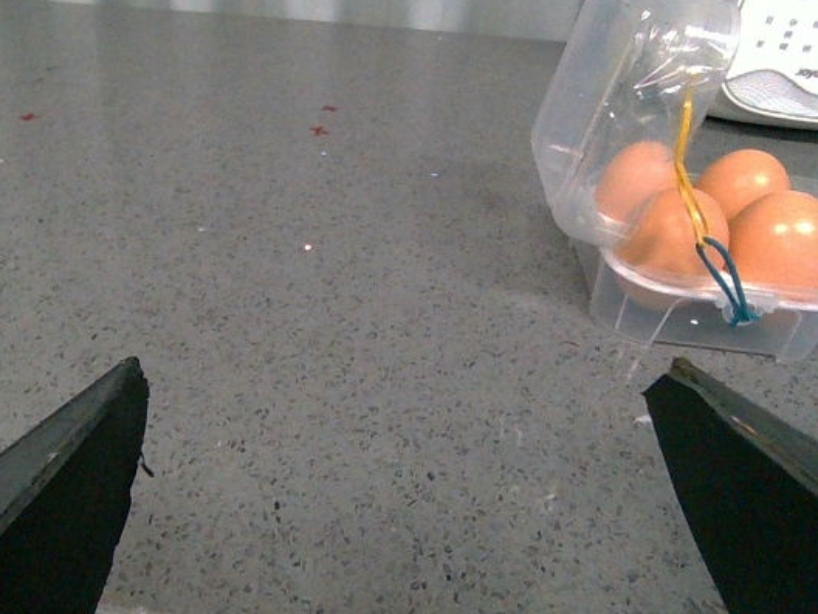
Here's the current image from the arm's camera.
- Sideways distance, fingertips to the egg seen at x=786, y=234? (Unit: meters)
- 0.169m right, roughly.
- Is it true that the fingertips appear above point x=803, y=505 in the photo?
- Yes.
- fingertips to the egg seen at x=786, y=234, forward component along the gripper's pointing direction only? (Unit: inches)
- Estimated 5.5in.
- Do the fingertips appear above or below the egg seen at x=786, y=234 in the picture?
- The fingertips appear below the egg seen at x=786, y=234 in the picture.
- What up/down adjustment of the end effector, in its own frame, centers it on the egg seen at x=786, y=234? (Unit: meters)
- Shift 0.048m down.
